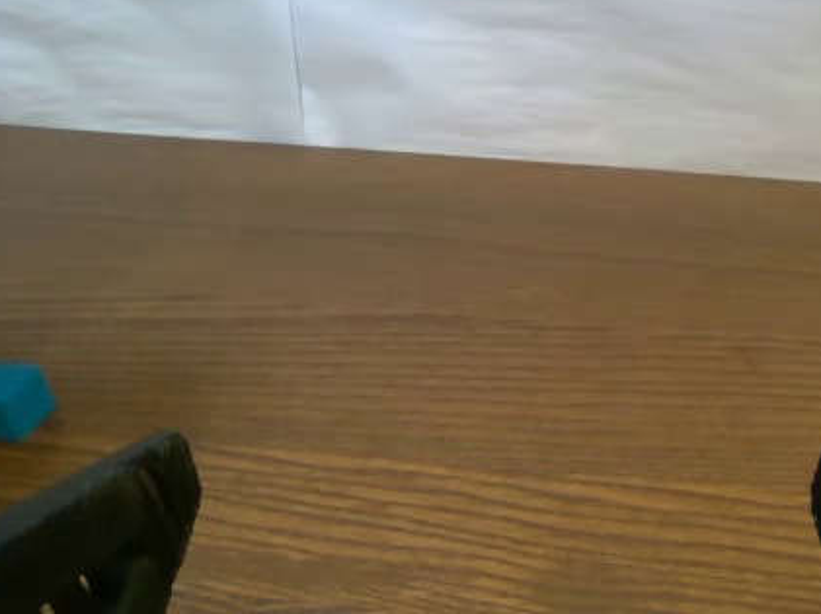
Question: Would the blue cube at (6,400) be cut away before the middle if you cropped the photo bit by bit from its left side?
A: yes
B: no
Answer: A

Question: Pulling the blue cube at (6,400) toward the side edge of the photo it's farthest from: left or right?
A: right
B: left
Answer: A

